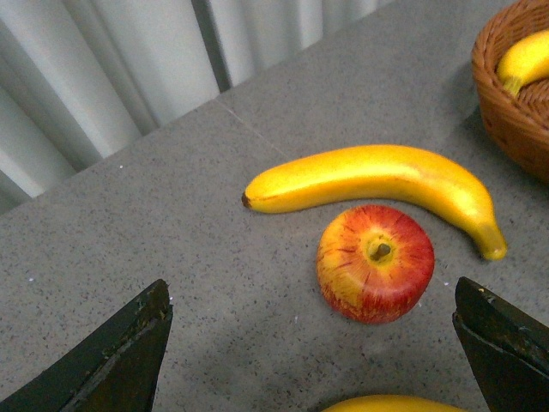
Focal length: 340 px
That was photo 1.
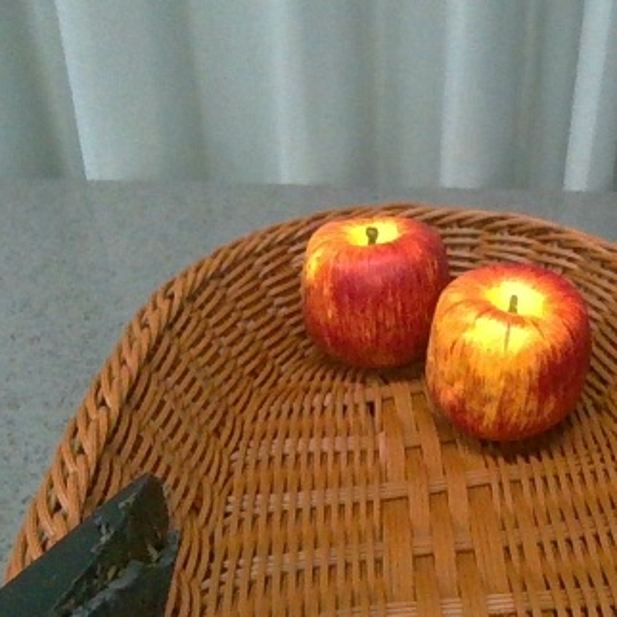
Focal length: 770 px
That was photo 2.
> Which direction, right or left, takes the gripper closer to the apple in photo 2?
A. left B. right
B. right
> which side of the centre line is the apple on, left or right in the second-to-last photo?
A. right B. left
A. right
